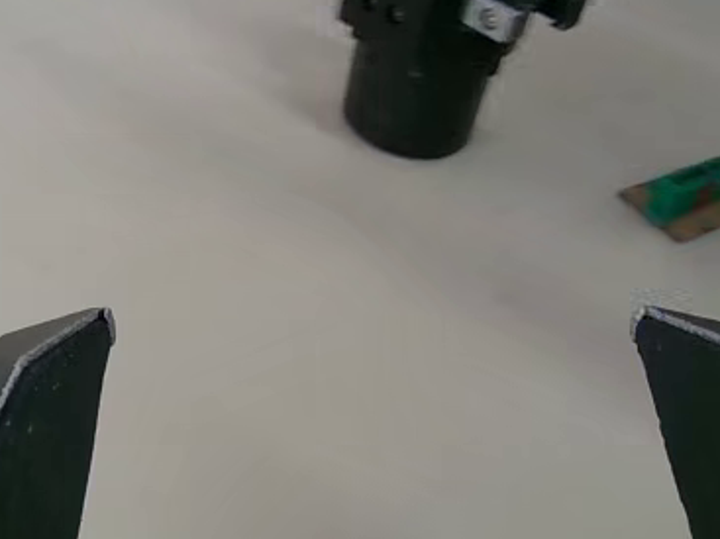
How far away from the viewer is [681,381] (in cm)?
8.9

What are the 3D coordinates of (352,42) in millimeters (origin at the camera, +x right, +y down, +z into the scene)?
(-4, -91, 314)

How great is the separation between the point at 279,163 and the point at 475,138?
76 millimetres

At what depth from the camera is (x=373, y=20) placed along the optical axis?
246mm

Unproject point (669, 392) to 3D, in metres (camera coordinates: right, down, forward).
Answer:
(0.036, 0.014, 0.092)

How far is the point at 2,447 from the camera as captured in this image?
65 millimetres

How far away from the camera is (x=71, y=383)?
8.3cm

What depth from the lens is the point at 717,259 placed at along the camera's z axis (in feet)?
0.844

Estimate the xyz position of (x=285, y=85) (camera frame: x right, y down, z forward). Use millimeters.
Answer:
(-28, -68, 286)

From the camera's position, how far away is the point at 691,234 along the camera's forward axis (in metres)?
0.263

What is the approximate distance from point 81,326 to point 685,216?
0.764ft

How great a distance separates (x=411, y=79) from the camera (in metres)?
0.248

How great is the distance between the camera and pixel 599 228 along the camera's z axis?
0.258 metres

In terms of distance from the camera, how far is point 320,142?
0.265 metres
